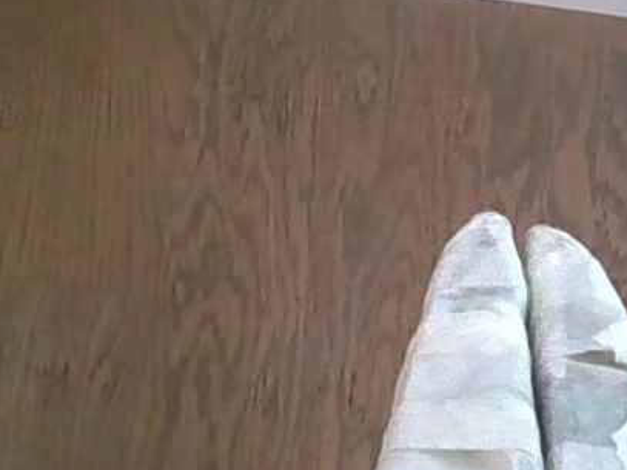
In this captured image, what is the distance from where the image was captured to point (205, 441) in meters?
0.626

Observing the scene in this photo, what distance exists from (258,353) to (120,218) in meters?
0.125

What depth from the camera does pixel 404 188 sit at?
0.640m

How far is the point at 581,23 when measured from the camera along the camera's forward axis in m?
0.644

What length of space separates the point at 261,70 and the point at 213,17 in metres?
0.048

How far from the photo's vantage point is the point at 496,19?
65.1 cm

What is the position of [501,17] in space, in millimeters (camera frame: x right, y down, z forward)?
(125, -142, 651)

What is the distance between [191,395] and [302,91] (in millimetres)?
208

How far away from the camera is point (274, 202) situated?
2.123 ft

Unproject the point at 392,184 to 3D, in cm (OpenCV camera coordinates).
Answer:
(5.2, -3.2, 64.1)

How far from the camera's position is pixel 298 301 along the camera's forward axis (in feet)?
2.084

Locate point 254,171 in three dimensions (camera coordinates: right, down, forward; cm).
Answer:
(-3.6, -3.9, 65.2)

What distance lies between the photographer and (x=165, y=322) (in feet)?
2.105

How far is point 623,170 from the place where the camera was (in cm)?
62.8

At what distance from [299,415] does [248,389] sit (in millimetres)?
36

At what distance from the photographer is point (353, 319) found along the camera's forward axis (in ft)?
2.067

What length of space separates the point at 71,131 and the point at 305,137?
0.500 ft

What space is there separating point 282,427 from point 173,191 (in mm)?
167
